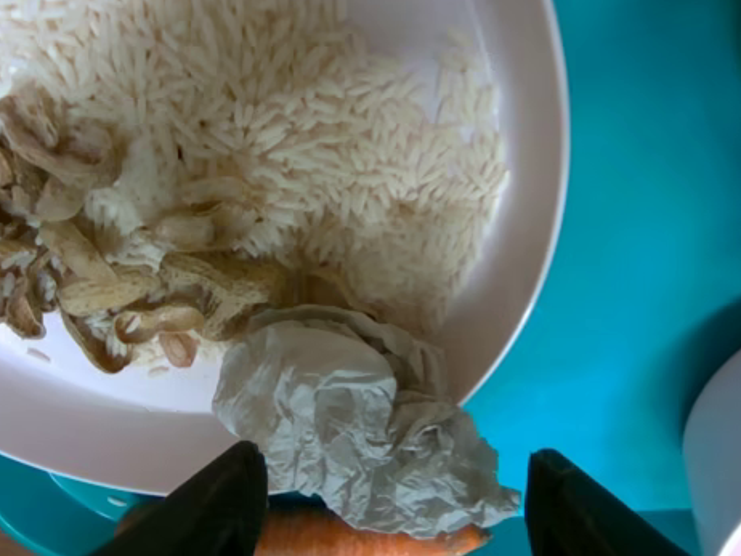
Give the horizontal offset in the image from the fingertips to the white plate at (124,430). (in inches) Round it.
I'd say 3 in left.

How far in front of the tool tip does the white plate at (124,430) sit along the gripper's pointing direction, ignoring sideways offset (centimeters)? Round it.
About 5 cm.

